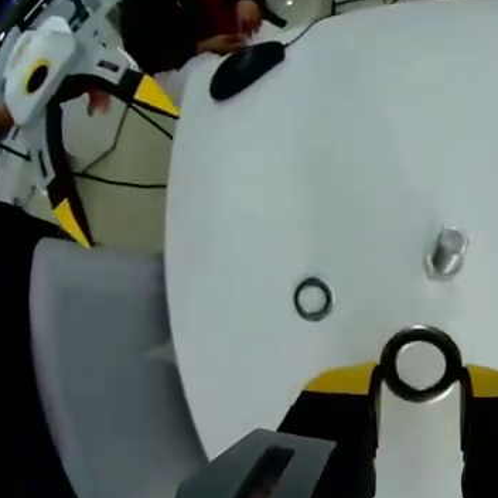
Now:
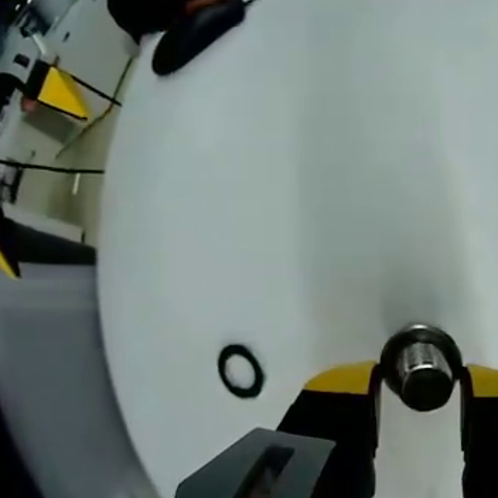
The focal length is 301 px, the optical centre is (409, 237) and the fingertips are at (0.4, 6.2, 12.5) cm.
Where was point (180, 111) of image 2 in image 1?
[235, 134]
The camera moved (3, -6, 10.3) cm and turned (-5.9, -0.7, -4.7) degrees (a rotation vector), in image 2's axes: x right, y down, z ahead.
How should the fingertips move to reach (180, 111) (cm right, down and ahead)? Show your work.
In image 1: (235, 134)
Lens distortion: too large to triangulate
Depth ~ 17.7 cm
Right of the camera ~ -18.8 cm
Down from the camera ~ -10.4 cm
From the fingertips = (right, down, depth) - fingertips = (-18.8, -10.4, 17.7) - (0.4, 6.2, 12.5) = (-19.2, -16.6, 5.2) cm
Between the fingers? no
